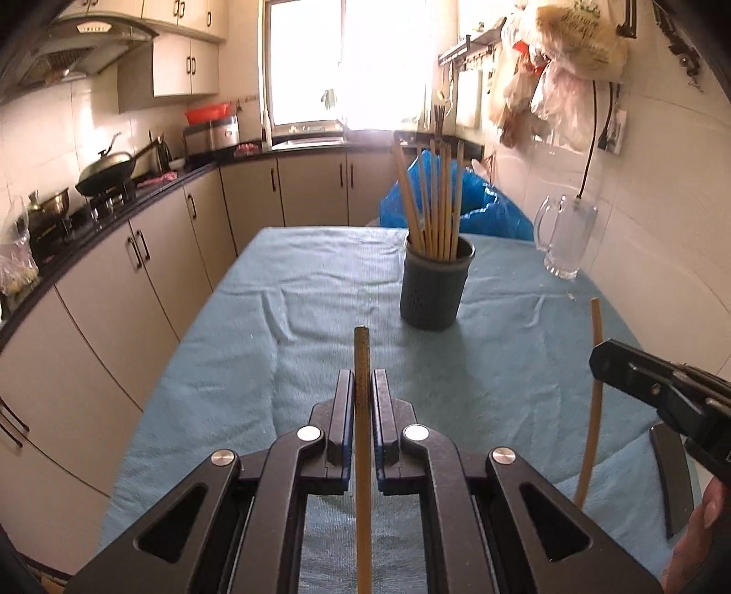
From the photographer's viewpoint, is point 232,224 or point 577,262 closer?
point 577,262

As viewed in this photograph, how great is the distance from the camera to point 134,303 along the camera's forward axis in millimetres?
779

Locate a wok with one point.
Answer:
[107, 172]

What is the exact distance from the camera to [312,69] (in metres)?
1.417

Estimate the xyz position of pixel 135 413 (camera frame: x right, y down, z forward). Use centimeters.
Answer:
(-84.9, 40.2, 73.2)

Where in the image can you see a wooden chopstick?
(362,352)

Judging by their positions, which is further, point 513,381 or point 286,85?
point 286,85

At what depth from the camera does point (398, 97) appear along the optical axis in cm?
153.8

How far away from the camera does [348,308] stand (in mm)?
366

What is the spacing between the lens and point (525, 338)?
12.69 inches

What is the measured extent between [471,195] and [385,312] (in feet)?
1.981

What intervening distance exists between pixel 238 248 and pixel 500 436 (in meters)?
1.749

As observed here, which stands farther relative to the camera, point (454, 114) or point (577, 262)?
point (454, 114)

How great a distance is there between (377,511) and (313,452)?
0.507 ft

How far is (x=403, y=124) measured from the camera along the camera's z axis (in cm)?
163.8

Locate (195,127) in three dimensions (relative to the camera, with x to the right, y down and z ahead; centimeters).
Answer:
(-90.9, -97.2, 109.4)

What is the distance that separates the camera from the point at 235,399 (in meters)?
0.252

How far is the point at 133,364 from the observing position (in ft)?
2.502

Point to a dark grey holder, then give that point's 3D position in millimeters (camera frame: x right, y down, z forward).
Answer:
(434, 293), at (78, -14, 301)

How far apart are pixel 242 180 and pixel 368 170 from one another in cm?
69.8

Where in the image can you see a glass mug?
[566, 238]

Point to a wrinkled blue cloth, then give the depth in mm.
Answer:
[283,338], 321 mm
